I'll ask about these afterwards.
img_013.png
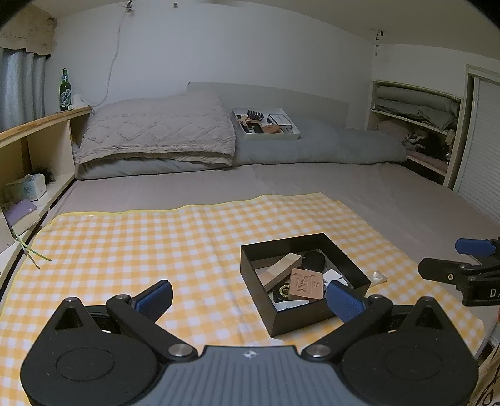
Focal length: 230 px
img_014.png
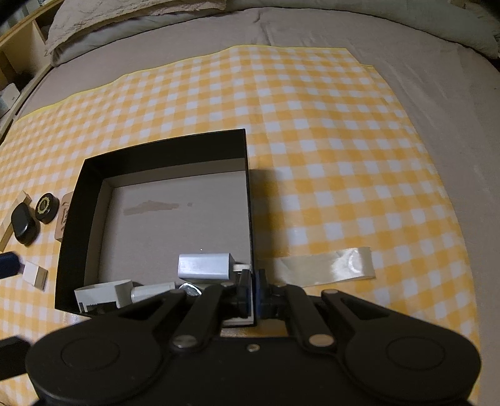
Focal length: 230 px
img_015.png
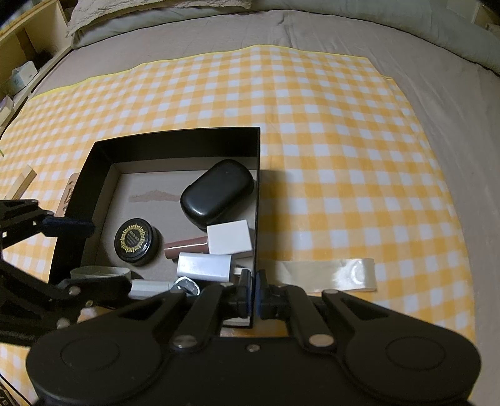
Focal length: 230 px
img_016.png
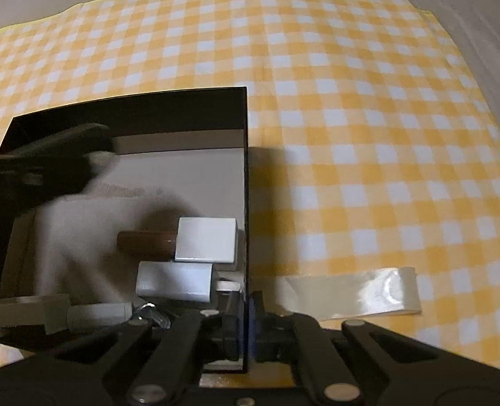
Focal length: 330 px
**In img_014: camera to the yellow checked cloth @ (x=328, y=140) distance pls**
That's 0.287 metres.

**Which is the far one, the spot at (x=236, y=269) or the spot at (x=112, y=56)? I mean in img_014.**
The spot at (x=112, y=56) is deeper.

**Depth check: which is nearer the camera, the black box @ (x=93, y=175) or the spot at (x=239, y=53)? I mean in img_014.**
The black box @ (x=93, y=175), by the look of it.

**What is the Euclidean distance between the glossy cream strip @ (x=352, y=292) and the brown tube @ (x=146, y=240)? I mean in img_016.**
~0.145 metres

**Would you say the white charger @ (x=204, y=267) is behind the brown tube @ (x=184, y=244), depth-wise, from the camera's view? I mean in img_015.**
no

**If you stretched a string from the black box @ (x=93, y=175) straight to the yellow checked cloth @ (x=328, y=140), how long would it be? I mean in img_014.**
I get 0.305 metres.

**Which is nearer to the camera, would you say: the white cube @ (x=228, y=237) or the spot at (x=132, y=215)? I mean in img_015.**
Should be the white cube @ (x=228, y=237).

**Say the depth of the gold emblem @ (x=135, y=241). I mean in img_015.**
Depth: 0.215 metres.

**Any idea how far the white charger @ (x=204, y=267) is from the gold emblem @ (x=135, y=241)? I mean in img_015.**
Approximately 0.088 metres.

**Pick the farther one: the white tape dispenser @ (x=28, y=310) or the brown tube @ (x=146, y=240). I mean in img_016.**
It would be the brown tube.

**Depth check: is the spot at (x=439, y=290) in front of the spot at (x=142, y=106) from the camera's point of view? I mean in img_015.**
yes

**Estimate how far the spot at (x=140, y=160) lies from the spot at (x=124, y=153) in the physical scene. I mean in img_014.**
Close to 0.022 metres.

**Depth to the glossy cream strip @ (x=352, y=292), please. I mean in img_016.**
About 0.209 metres.

